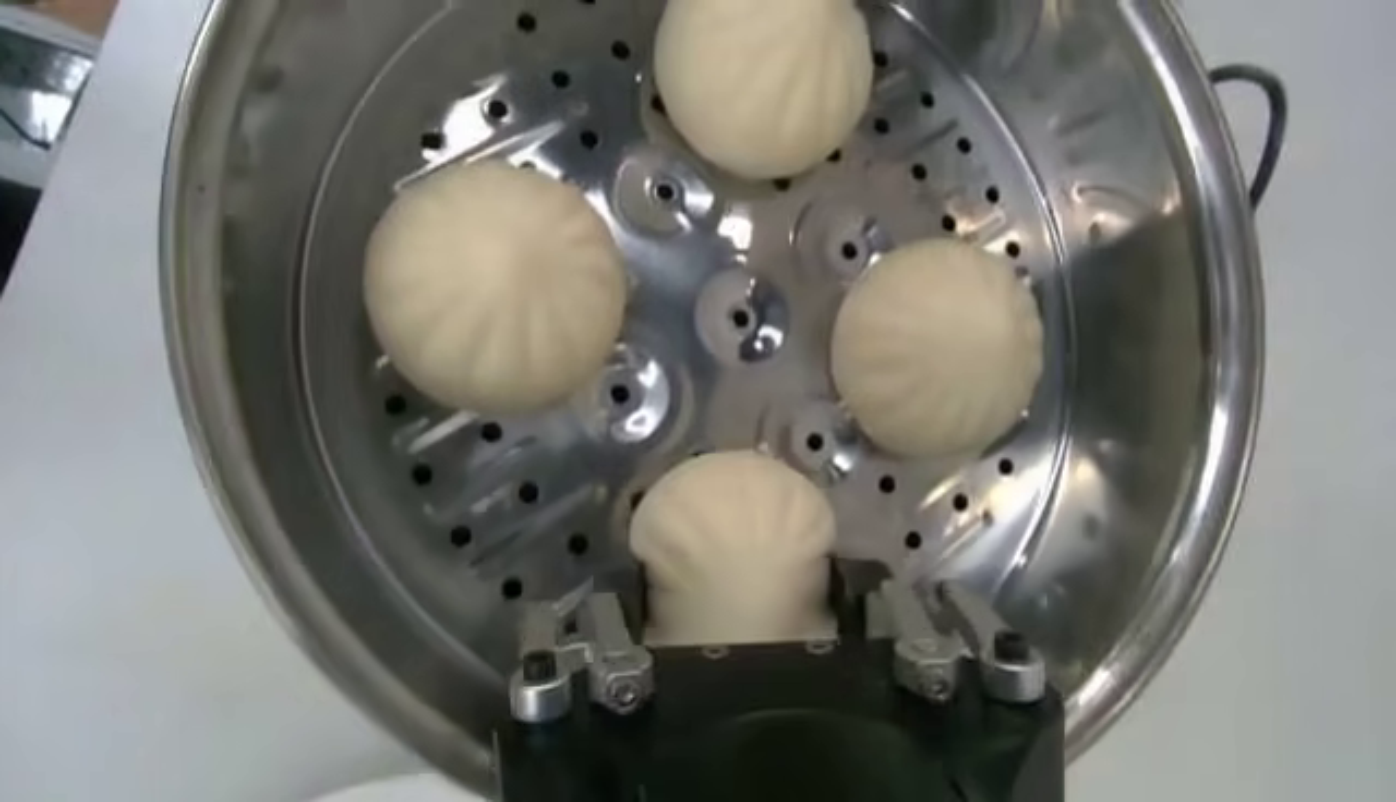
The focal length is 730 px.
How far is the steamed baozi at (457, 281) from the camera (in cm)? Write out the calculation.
Real span ≈ 6.7 cm
Edge pixels: (367, 266), (623, 309)
Apparent span = √((623 - 367)² + (309 - 266)²) = 260 px
Depth = focal length × real span / apparent span = 730 × 6.7 / 260 = 18.8 cm
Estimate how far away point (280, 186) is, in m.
0.188
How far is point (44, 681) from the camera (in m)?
0.318
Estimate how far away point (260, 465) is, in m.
0.158
